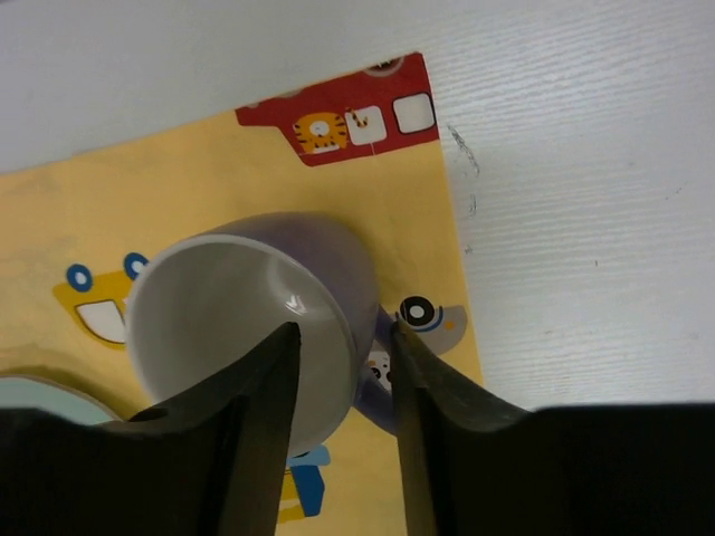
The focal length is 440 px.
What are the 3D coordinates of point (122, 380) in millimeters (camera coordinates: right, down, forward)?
(-153, 70, 283)

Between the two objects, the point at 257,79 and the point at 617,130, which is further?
the point at 257,79

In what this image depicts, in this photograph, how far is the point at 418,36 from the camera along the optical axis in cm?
20.2

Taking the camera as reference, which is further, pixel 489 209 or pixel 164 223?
pixel 164 223

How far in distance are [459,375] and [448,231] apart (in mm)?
135

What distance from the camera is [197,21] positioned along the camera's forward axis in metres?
0.217

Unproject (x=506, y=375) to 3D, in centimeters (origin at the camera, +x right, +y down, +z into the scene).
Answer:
(8.0, 5.7, 23.8)

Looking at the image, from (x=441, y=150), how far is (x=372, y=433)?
0.166 metres

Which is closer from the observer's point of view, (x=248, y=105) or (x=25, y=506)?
(x=25, y=506)

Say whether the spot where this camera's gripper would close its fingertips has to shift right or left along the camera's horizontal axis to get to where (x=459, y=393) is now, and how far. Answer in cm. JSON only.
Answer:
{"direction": "right", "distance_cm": 2.4}

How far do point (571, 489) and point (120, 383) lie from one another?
1.020 feet

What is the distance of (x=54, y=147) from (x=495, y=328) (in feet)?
0.872

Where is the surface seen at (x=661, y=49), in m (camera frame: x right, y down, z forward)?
(0.130, -0.095, 0.187)

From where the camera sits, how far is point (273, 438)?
0.103 m

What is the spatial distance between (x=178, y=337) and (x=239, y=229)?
52mm

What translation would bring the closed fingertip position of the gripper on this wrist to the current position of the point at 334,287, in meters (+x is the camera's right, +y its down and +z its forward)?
(-0.003, -0.014, -0.006)

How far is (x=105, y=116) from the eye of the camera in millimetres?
238

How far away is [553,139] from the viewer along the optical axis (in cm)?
20.3

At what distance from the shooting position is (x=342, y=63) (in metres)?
0.210

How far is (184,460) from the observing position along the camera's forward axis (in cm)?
5.3

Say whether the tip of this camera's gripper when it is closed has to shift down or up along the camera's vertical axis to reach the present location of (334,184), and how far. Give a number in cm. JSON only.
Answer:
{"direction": "up", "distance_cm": 6.3}

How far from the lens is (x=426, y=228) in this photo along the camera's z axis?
0.224m

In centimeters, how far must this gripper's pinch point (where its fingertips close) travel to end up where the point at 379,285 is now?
8.9

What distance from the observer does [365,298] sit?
175 mm

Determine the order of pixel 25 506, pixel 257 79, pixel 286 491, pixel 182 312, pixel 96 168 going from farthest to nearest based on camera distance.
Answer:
pixel 286 491 → pixel 96 168 → pixel 257 79 → pixel 182 312 → pixel 25 506

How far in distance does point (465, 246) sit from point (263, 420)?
0.156 meters

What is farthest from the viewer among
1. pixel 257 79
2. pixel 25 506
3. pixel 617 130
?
pixel 257 79
